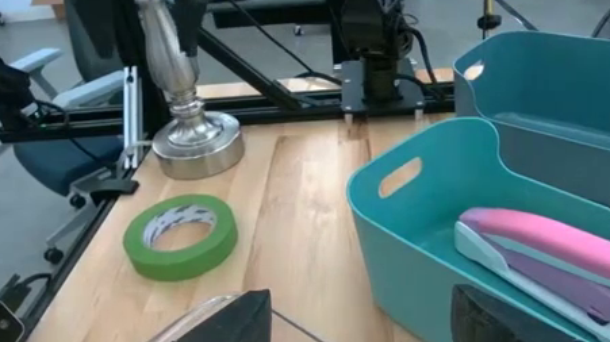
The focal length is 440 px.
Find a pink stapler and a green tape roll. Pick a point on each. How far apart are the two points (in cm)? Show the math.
Pink stapler: at (580, 273), depth ~ 33.6 cm
Green tape roll: at (181, 264), depth ~ 43.9 cm
Offset in the image plane ~ 34.1 cm
Depth offset = 43.9 - 33.6 = 10.3 cm
Straight-line distance = sqrt(offset in the image plane**2 + depth offset**2) = sqrt(34.1**2 + 10.3**2) = 35.6 cm
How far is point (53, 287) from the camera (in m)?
0.456
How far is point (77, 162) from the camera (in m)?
1.528
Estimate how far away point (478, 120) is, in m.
0.403
